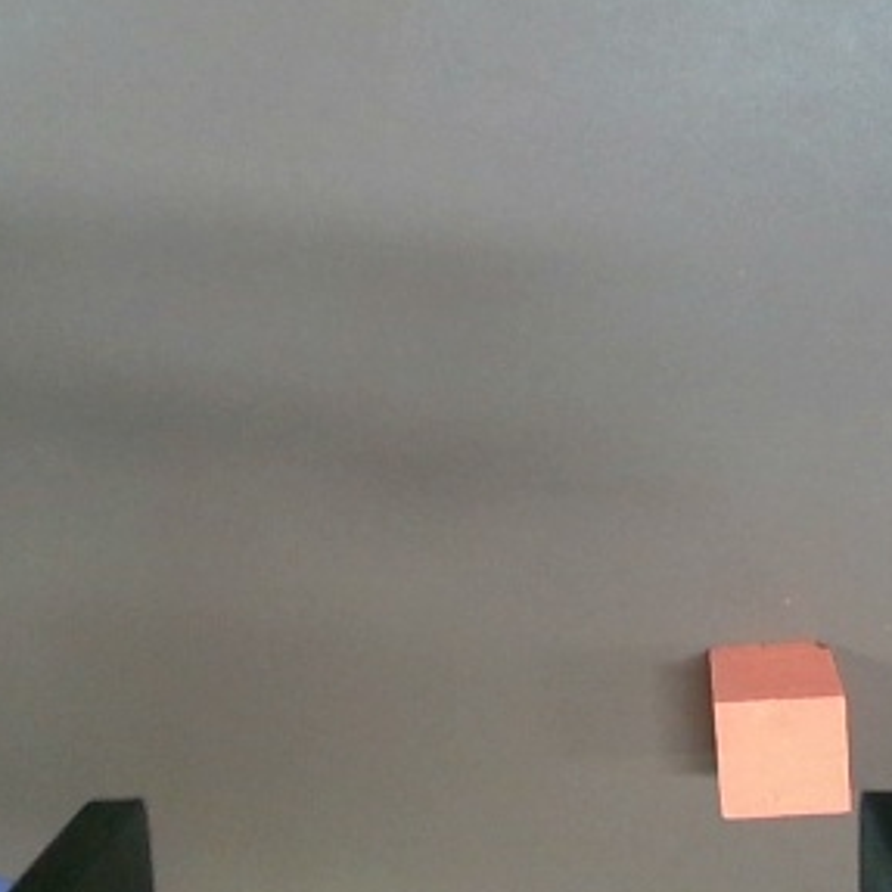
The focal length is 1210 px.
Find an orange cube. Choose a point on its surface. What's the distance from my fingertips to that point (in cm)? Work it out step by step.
Where the fingertips would meet: pixel (509, 809), depth ≈ 16.4 cm
Orange cube: pixel (778, 694), depth ≈ 55.5 cm
Forward = object depth - fingertip depth = 55.5 - 16.4 = 39.1 cm
Right of the fingertips ≈ 9.8 cm
Down from the fingertips ≈ 8.9 cm
Straight-line distance = √(forward² + right² + down²) = √(39.1² + 9.8² + 8.9²) = 41.3 cm
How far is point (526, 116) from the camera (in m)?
0.550
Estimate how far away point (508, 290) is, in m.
0.568
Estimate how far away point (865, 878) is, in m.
0.151
